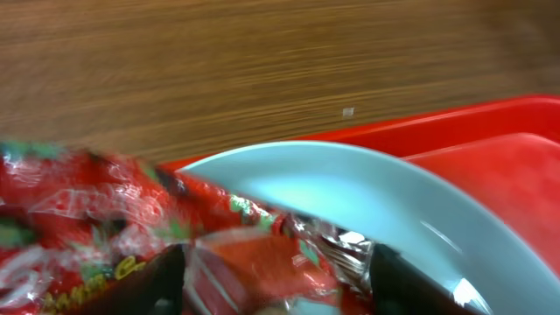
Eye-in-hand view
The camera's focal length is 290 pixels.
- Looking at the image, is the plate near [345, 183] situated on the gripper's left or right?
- right
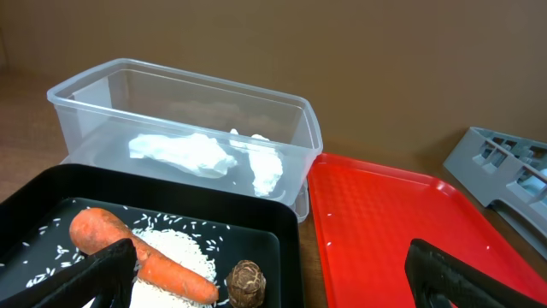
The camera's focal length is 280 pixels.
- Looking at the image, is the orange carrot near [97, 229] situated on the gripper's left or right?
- left
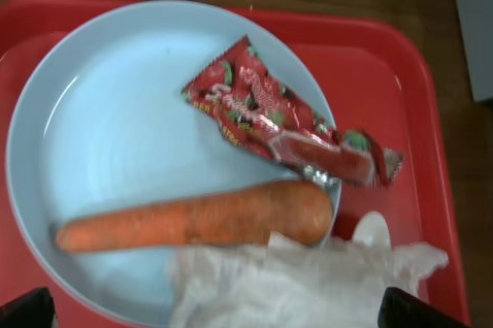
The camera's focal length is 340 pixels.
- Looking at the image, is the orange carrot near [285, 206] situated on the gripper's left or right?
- right
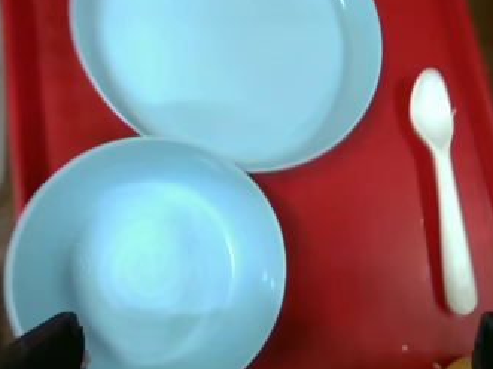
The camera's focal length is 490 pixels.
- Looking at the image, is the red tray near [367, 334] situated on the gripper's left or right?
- right
